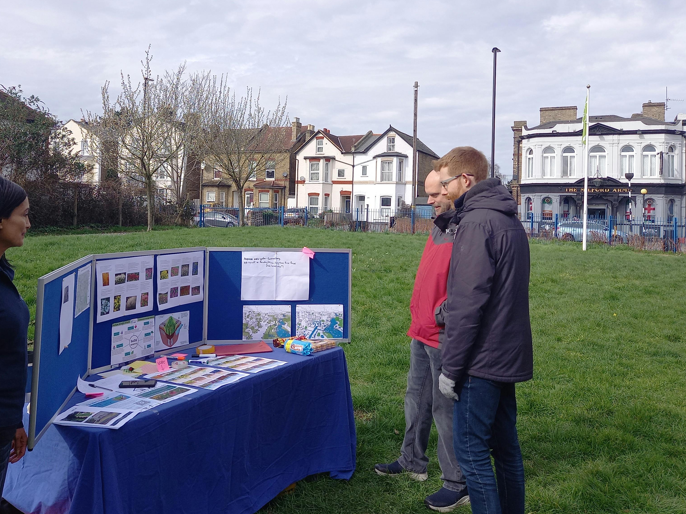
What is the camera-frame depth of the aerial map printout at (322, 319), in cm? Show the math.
Edge pixels: (296, 321), (343, 321)
Physical size parallel to the image plane ≈ 37.0 cm
Apparent size = 343 - 296 = 47 px
Focal length ≈ 580 px
Distance = focal length · physical size / apparent size = 580 · 37.0 / 47 = 456.6 cm
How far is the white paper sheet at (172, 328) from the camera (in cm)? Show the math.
Edge pixels: (171, 313), (171, 348)
Physical size parallel to the image plane ≈ 24.3 cm
Apparent size = 348 - 313 = 35 px
Distance = focal length · physical size / apparent size = 580 · 24.3 / 35 = 402.7 cm
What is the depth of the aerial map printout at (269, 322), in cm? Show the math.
Edge pixels: (242, 322), (290, 322)
Physical size parallel to the image plane ≈ 36.6 cm
Apparent size = 290 - 242 = 48 px
Distance = focal length · physical size / apparent size = 580 · 36.6 / 48 = 442.2 cm
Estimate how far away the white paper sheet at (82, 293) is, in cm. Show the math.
Edge pixels: (89, 263), (75, 316)
Physical size parallel to the image plane ≈ 30.6 cm
Apparent size = √((89 - 75)² + (316 - 263)²) = 55 px
Distance = focal length · physical size / apparent size = 580 · 30.6 / 55 = 322.7 cm
